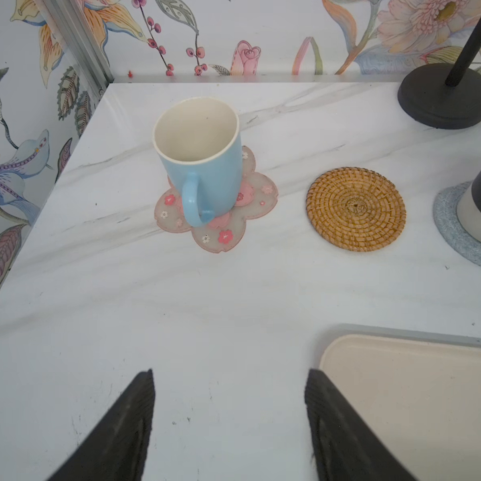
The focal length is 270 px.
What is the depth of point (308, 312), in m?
0.269
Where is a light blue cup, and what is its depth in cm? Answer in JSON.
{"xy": [203, 166], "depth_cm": 23.5}
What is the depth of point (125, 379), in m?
0.259
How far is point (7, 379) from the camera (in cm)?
27.1
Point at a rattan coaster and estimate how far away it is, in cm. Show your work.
Pixel: (356, 209)
Opposite edges: (305, 209), (405, 209)
Apparent size = 405 - 305 = 100 px
Physical size ≈ 10.9 cm
Distance = focal length * physical size / apparent size = 270 * 10.9 / 100 = 29.4 cm
